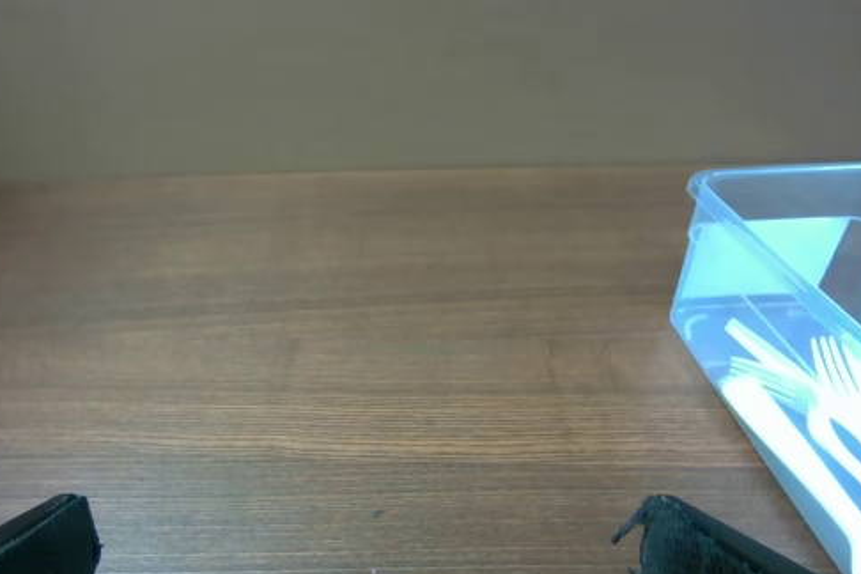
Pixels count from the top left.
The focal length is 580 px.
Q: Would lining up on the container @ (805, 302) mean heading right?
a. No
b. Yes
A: b.
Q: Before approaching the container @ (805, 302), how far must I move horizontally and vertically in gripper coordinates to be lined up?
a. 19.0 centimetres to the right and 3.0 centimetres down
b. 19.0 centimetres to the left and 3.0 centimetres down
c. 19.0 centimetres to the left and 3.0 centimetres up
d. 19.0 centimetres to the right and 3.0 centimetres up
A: a.
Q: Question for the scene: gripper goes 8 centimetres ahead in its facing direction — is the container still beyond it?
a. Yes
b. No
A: a.
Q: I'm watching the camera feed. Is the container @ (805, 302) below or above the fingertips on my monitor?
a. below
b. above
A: b.
